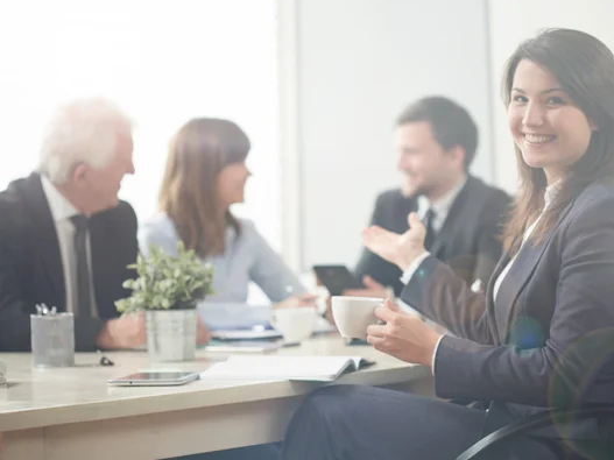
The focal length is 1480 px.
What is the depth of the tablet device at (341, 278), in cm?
327.5
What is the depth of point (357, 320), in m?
2.608
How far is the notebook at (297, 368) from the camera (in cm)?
251.5
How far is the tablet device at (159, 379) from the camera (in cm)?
239.6
